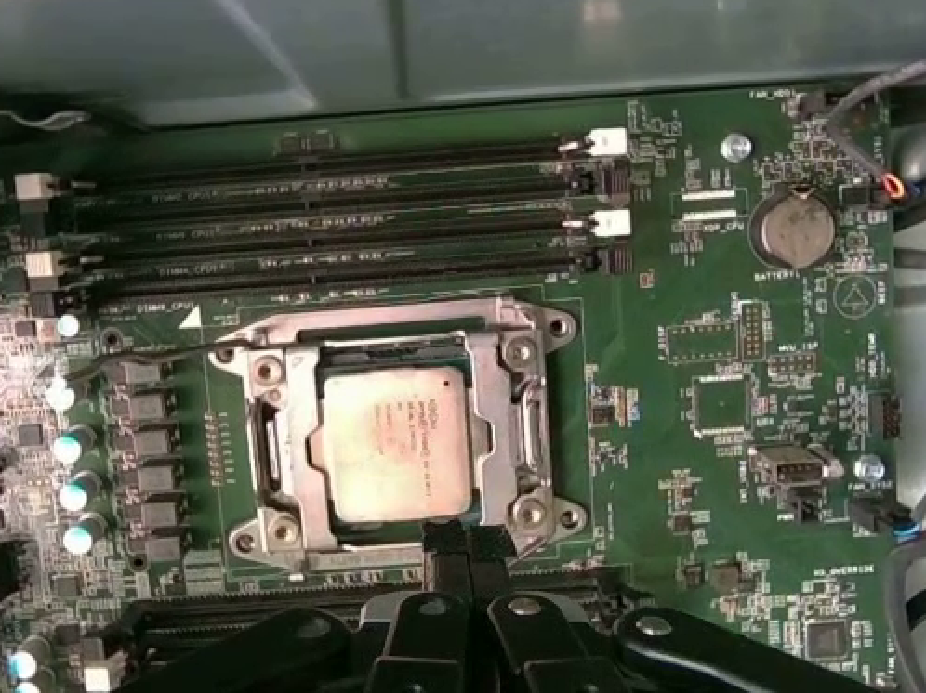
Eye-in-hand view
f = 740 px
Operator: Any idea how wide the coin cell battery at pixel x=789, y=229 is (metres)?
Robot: 0.023 m
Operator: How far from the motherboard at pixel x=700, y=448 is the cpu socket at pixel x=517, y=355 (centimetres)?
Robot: 6.1 cm
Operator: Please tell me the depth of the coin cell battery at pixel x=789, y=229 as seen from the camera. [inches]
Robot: 7.8 in
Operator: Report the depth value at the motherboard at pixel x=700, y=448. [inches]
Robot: 8.3 in
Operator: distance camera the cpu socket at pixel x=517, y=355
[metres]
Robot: 0.202 m
